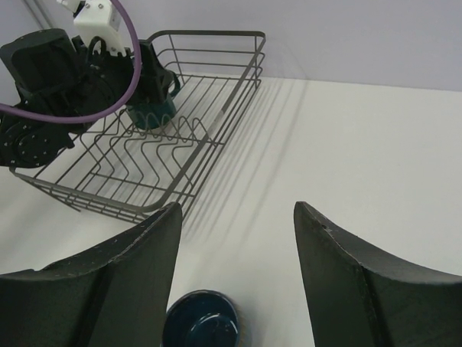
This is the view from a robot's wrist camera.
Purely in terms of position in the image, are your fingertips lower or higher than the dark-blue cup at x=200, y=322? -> higher
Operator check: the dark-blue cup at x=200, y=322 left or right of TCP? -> left
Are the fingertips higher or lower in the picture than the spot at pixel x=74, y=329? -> higher
